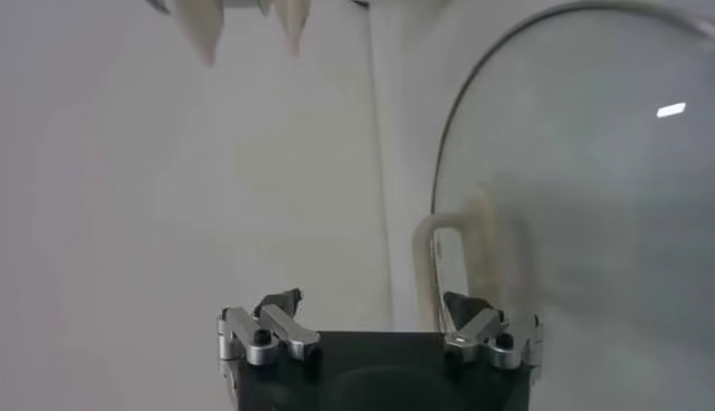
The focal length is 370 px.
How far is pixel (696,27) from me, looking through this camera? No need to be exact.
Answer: 5 in
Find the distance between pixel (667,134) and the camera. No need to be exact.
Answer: 6 in
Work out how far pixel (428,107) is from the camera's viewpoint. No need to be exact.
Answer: 14 in
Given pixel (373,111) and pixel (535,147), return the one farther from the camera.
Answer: Pixel (373,111)
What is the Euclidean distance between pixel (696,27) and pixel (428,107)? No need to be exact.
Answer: 9 in
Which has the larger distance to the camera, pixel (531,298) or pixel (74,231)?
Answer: Pixel (74,231)
